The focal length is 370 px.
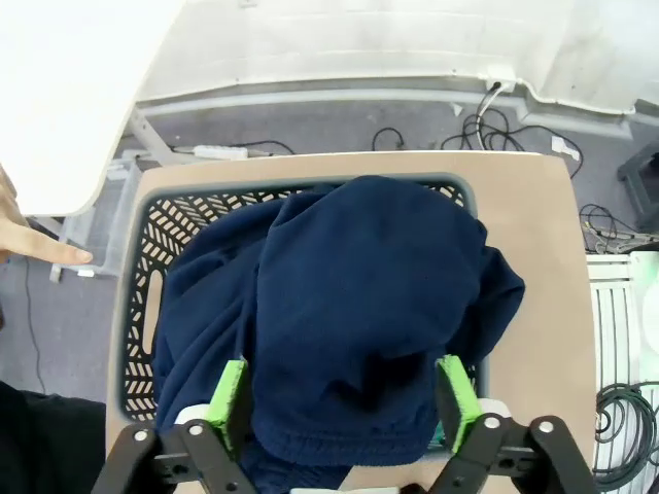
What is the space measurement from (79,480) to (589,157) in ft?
6.63

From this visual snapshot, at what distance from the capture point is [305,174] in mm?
455

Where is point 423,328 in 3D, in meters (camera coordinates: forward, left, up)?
(0.160, -0.041, -0.035)

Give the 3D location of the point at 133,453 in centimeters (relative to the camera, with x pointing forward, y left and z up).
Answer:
(8.0, 5.3, -5.5)

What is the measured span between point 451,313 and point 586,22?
1396mm

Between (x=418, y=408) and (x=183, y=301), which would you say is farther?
(x=183, y=301)

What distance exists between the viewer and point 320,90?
162.4 centimetres

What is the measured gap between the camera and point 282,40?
4.449 feet

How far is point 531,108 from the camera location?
1424 millimetres

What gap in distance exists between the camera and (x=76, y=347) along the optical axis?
4.514 feet

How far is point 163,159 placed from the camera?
0.87 meters

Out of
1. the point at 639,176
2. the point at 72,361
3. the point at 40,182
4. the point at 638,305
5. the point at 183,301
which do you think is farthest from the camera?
the point at 72,361

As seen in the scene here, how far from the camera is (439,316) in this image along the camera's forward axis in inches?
6.46

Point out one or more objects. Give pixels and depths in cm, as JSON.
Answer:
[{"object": "navy shirt", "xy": [359, 309], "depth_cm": 15.6}]

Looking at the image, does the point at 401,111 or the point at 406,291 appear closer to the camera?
the point at 406,291

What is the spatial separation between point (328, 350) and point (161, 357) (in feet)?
0.61

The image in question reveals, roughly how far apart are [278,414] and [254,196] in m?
0.21

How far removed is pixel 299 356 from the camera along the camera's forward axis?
156 millimetres
